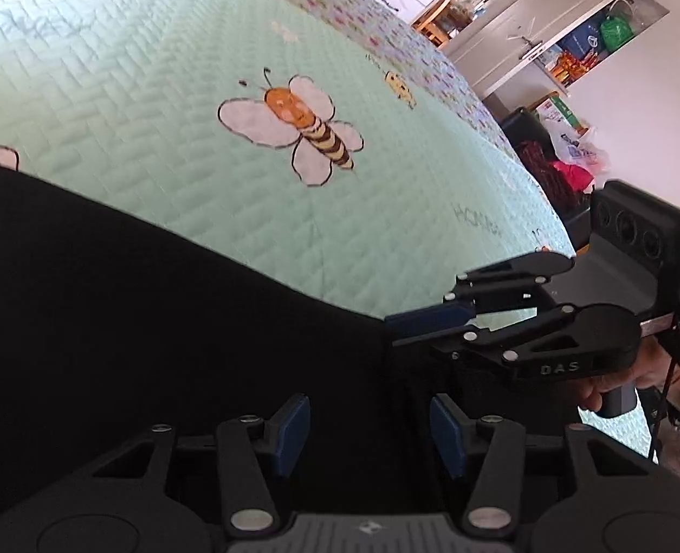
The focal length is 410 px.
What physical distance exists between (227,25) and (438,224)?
1.021 feet

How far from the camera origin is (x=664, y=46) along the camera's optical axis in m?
1.543

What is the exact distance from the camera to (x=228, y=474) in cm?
7.4

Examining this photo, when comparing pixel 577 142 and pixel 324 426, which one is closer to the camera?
pixel 324 426

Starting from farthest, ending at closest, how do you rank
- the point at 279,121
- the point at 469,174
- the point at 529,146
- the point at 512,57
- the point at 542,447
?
the point at 512,57 → the point at 529,146 → the point at 469,174 → the point at 279,121 → the point at 542,447

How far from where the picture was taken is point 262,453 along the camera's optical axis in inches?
3.58

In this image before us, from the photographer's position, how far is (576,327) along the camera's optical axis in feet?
0.603

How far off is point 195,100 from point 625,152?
2.281 m

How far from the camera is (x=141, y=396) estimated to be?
0.396ft

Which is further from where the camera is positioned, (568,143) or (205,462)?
(568,143)

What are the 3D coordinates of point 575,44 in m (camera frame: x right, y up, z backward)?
(1.503, 1.578, -2.003)

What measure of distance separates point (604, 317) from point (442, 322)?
94mm

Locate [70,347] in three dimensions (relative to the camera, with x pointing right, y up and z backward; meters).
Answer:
(-0.089, -0.021, -0.110)

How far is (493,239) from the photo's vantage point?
498 mm

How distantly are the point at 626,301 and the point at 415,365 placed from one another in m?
0.130

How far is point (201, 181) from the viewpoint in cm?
21.9

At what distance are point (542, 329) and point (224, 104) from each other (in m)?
0.260

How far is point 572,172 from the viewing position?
1.712 meters

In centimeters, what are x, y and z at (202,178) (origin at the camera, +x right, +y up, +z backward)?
(-8.0, 5.7, -22.1)

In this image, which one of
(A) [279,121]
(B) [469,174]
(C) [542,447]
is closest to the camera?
(C) [542,447]

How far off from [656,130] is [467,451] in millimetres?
2409

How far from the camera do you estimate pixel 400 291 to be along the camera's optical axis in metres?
0.288

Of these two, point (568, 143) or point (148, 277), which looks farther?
point (568, 143)
